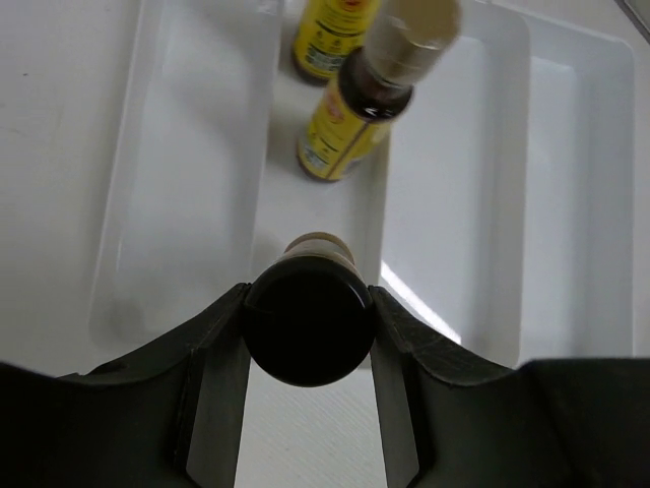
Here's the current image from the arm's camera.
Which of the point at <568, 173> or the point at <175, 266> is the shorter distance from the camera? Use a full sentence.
Comparing the point at <568, 173> with the point at <175, 266>, the nearer to the camera is the point at <175, 266>.
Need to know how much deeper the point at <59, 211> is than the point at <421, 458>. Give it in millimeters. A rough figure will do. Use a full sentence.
How much farther the point at <59, 211> is than the point at <421, 458> from the camera: 170 millimetres.
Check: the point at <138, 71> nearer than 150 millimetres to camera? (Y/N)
N.
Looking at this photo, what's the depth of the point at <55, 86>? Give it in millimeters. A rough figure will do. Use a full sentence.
The camera sees the point at <55, 86> at a depth of 245 millimetres.
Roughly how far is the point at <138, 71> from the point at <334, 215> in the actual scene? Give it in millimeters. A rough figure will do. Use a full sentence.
The actual distance between the point at <138, 71> and the point at <334, 215> is close to 158 millimetres.
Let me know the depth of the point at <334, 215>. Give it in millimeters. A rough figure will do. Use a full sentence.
From the viewpoint of this photo, the point at <334, 215> is 278 millimetres away.
